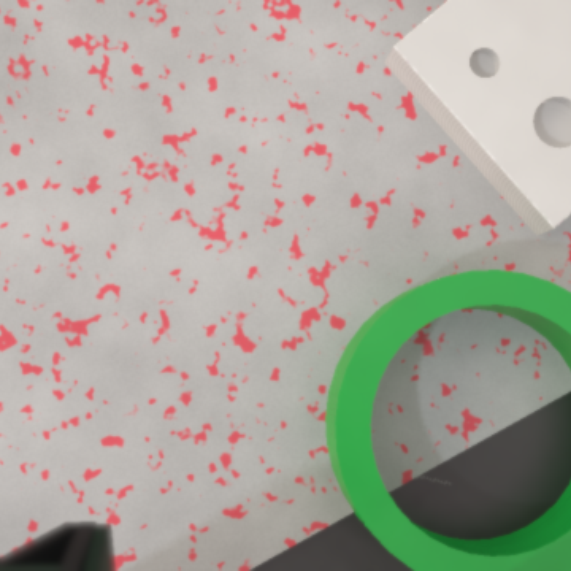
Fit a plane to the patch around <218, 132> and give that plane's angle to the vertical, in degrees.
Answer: 90 deg
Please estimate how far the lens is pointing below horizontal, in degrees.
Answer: 84 deg
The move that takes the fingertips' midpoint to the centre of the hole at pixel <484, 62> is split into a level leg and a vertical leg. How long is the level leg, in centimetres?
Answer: 12.9 centimetres
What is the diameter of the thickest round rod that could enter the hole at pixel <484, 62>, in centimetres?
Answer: 1.0 centimetres
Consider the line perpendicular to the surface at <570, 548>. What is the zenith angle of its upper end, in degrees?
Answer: 0 deg
